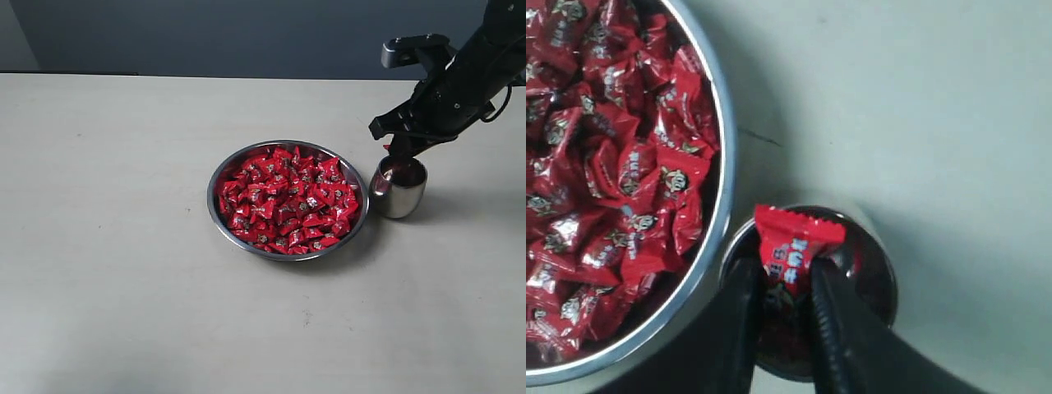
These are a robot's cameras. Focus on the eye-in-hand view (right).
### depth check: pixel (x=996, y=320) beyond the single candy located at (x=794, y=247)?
yes

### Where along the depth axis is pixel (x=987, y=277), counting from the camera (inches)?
about 8.6in

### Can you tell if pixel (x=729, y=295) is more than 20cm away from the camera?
no

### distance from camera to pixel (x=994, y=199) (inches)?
about 8.5in

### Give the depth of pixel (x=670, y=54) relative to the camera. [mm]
about 216mm

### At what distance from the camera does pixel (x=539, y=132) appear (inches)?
about 8.6in

